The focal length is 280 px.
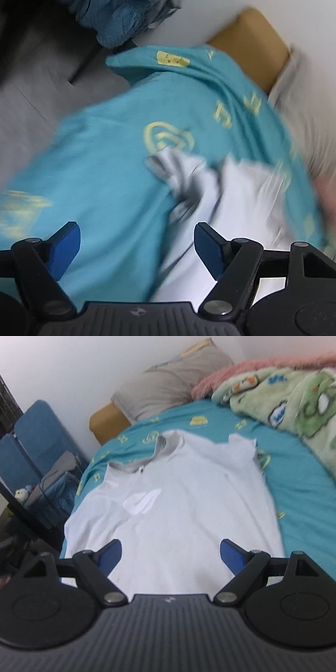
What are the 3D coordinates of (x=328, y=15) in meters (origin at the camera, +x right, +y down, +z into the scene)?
(0.643, -0.578, 0.818)

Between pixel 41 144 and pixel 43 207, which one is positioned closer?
pixel 43 207

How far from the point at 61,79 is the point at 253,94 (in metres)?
0.58

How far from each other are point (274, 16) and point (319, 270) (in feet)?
3.55

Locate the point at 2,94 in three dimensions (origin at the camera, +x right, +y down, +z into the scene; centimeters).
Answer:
(-43.8, -19.8, 62.1)

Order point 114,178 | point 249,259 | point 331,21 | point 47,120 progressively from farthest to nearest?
point 331,21
point 47,120
point 114,178
point 249,259

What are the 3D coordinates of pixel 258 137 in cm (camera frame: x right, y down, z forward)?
(17.7, -5.9, 51.4)

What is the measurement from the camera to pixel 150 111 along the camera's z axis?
0.32m

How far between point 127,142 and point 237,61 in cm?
75.6

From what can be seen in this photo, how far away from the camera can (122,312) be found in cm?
5.9

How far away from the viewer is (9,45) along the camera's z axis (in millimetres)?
530

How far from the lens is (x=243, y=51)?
0.86 m

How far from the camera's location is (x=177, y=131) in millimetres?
329

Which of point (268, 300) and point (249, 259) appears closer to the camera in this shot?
point (268, 300)

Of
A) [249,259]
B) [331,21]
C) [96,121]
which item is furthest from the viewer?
[331,21]

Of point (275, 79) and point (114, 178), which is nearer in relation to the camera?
point (114, 178)

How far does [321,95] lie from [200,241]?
2.939 feet

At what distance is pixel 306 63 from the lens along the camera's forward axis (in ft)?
2.66

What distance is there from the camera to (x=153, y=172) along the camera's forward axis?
0.26 metres

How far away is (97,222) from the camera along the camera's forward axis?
193 mm

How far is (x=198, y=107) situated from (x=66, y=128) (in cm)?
21.4

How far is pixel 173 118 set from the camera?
33.5 centimetres
